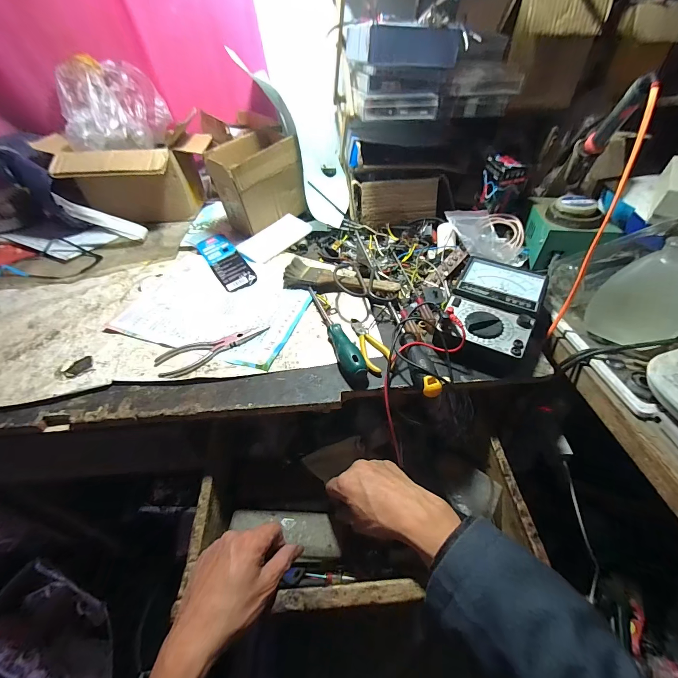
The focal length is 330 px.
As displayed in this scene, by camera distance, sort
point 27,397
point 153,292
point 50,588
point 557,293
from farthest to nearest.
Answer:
point 50,588 → point 153,292 → point 557,293 → point 27,397

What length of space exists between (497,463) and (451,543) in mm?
150

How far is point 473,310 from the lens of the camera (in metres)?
0.446

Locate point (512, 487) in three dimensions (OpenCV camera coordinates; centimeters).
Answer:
(21.1, 18.0, 40.6)

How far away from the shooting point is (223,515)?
0.449m

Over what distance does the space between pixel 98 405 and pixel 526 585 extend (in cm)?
49.9

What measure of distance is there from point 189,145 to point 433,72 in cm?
46.2

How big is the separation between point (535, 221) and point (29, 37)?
930 mm

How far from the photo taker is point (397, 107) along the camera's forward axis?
50.7 centimetres

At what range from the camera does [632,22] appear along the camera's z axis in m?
0.540

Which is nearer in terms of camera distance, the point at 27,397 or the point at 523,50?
the point at 27,397

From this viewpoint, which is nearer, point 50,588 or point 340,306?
point 340,306

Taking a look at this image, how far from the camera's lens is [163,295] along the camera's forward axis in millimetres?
559

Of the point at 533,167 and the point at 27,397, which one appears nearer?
the point at 27,397

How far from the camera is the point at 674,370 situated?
1.156 feet

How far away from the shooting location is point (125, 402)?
415mm

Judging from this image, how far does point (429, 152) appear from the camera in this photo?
62.0 centimetres

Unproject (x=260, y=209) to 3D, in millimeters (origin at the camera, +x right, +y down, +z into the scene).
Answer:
(-148, -241, 625)

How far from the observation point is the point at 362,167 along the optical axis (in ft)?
1.963

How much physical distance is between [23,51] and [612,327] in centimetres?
105.9

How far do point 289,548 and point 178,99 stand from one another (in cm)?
86.8

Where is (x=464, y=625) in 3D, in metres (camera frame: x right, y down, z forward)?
(0.111, 0.253, 0.296)

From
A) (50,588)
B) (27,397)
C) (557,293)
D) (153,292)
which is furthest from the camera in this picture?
(50,588)
